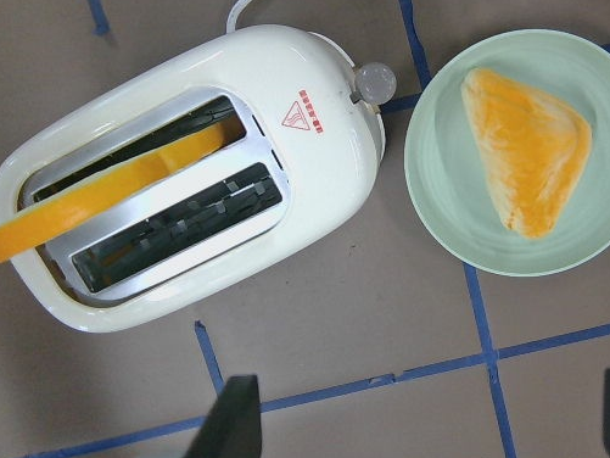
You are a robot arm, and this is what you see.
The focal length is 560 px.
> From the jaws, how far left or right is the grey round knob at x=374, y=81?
0.02 m to the left.
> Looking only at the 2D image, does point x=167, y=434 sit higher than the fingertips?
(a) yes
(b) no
b
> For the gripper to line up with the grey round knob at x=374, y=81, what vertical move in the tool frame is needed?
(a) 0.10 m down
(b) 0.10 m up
b
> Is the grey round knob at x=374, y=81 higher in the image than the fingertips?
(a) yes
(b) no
a
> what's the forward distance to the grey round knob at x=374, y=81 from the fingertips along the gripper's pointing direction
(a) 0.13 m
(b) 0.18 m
b
